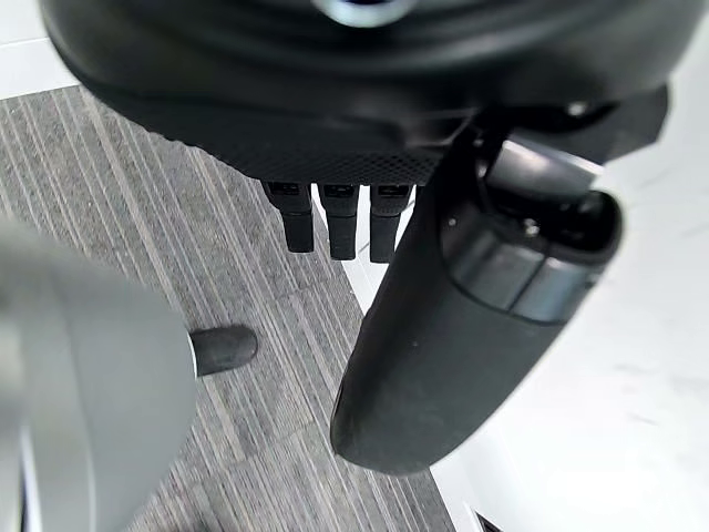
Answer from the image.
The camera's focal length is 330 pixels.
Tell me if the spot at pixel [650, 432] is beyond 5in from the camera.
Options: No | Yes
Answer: Yes
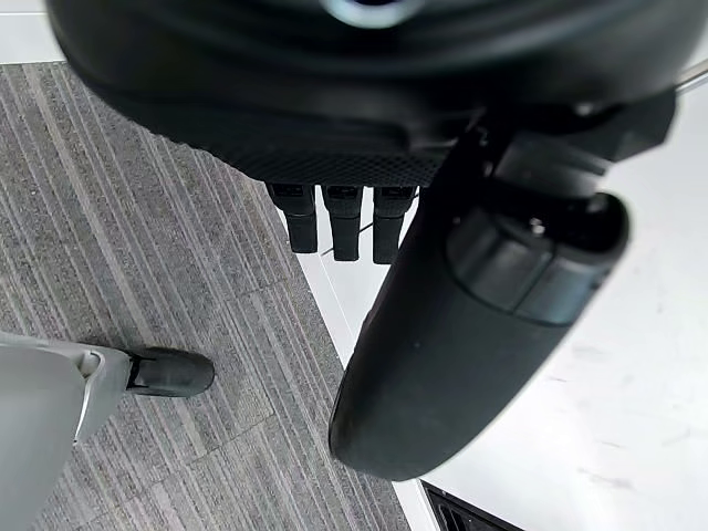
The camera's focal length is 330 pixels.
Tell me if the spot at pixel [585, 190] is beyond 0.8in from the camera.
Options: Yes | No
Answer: Yes
